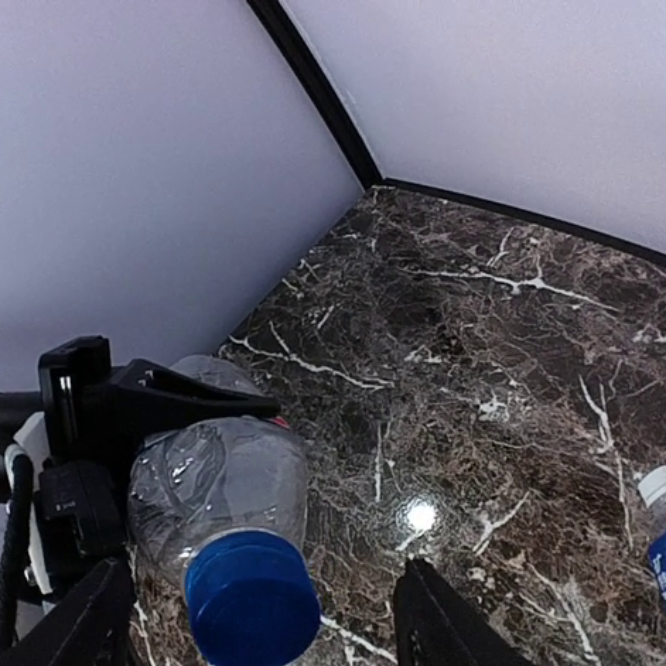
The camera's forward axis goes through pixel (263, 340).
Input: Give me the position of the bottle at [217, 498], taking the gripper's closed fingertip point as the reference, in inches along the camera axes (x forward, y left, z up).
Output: (2.1, 0.6, 0.1)
